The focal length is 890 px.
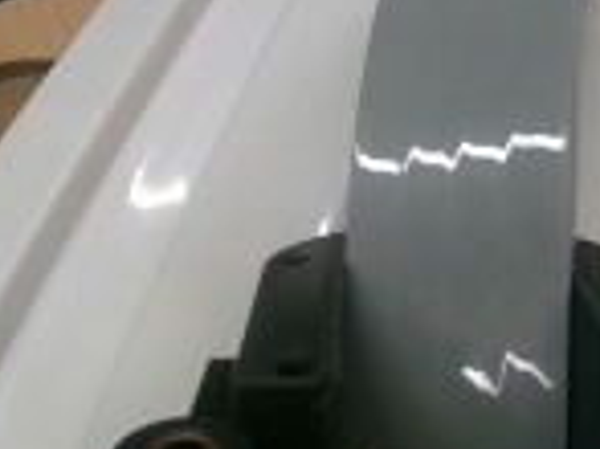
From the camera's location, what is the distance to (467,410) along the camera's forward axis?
8.6 cm

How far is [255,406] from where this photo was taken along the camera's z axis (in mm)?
71

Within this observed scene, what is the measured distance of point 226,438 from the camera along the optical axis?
6.8cm

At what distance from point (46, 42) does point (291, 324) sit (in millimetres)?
452

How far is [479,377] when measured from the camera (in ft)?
0.284

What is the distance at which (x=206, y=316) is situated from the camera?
11.8cm

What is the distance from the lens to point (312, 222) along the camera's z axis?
0.448ft

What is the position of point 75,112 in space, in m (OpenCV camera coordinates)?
(-0.038, -0.019, 0.155)

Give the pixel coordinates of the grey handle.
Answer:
(475, 193)

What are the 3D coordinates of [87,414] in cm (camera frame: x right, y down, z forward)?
(-2.6, 2.4, 11.0)

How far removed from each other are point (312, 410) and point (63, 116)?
100 millimetres

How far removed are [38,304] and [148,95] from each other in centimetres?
5.3

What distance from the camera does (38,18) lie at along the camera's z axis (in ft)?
1.691

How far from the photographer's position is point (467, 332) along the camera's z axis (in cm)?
8.8
